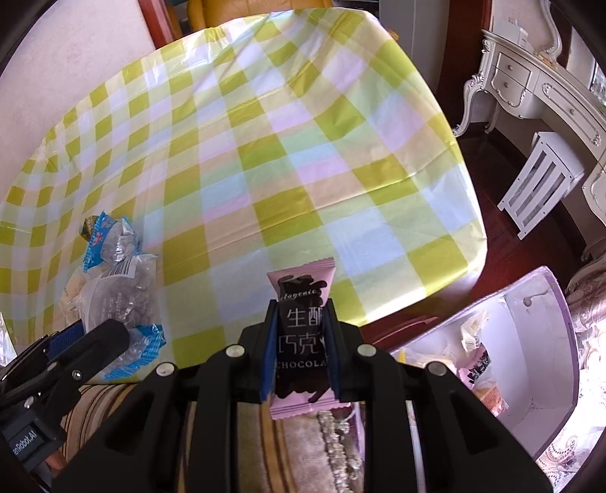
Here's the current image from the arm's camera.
From where this photo was taken, how far away is the spot at [135, 314]? Reply in plain English. -> The spot at [135, 314] appears at a camera distance of 9.8 cm.
How much is the distance from the spot at [409, 205] to the spot at [388, 169]? Reply in plain English. -> The 3D distance between the spot at [409, 205] and the spot at [388, 169] comes to 5.0 cm.
Depth comparison between the spot at [409, 205] and the spot at [360, 417]: which is farther? Reply in plain English. -> Between the spot at [409, 205] and the spot at [360, 417], the greater distance from the camera belongs to the spot at [409, 205].
Give the 3D distance separating the spot at [360, 417] and the spot at [272, 181]. Reply in plain English. -> The straight-line distance between the spot at [360, 417] and the spot at [272, 181] is 24.9 cm.
what is distance of the spot at [430, 223] to the camera
Reply in plain English. -> From where the picture was taken, the spot at [430, 223] is about 20.2 cm away.
For this image, determine the depth of the spot at [334, 255]. Reply in plain English. -> From the look of it, the spot at [334, 255] is 19.9 cm from the camera.
At what distance from the camera does the spot at [272, 181] appear? Reply in plain English. -> Measured from the camera, the spot at [272, 181] is 24.8 cm away.
